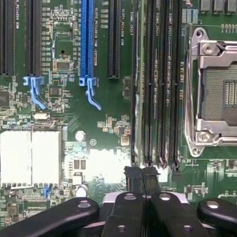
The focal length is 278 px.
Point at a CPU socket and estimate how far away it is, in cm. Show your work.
Position in the image: (233, 89)
Opposite edges: (234, 41), (234, 145)
Size in pixels = 145 - 41 = 104 px
Actual size ≈ 8.4 cm
Depth = focal length * actual size / size in pixels = 278 * 8.4 / 104 = 22.5 cm
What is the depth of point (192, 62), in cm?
22.0
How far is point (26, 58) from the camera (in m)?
0.210
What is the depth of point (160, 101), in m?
0.221
